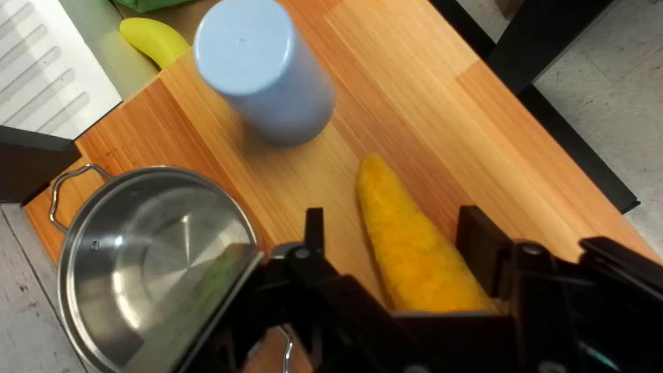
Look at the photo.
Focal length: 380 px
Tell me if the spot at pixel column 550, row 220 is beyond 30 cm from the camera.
No.
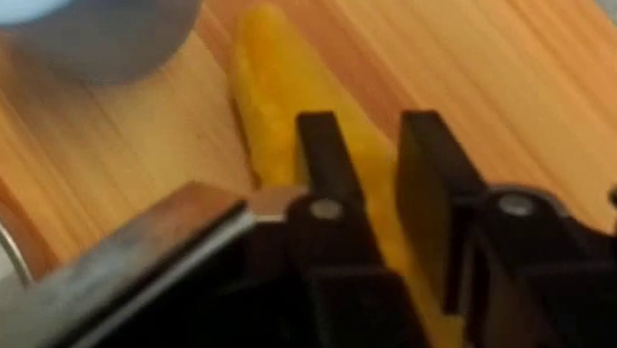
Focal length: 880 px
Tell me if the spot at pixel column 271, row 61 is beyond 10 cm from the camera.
Yes.
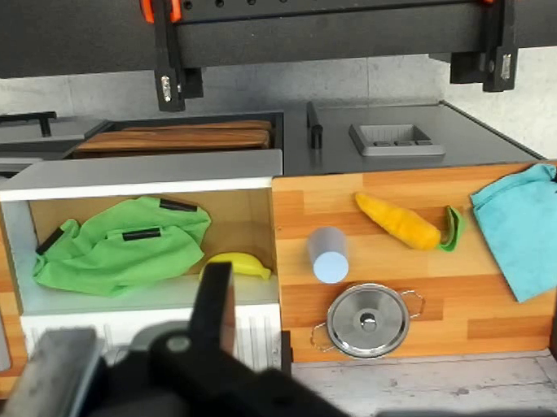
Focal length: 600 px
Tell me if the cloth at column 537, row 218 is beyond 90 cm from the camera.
No.
